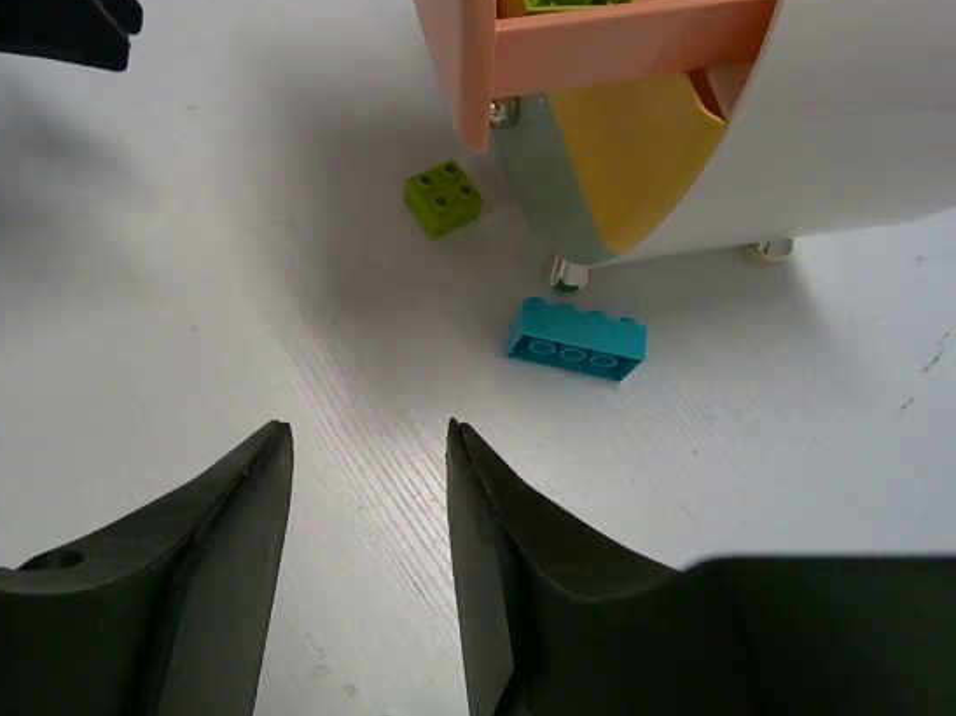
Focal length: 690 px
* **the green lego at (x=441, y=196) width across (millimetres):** 36
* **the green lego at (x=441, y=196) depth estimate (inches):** 14.7
